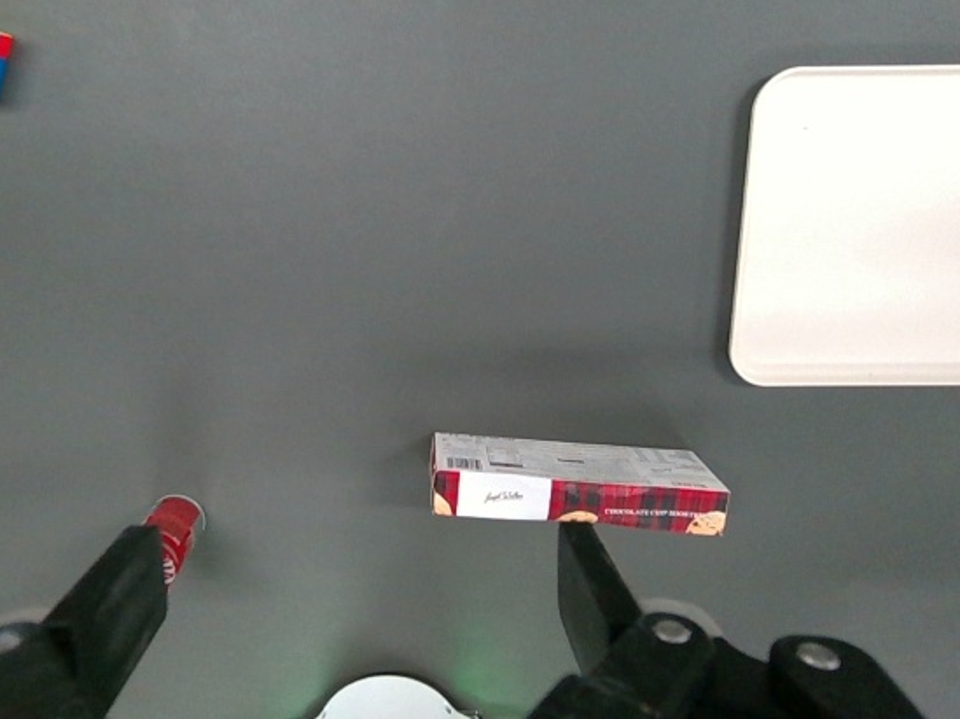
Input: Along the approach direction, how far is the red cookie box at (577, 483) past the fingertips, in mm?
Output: 354 mm forward.
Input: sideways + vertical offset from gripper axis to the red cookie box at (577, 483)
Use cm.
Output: Move 15.1 cm right and 14.7 cm down.
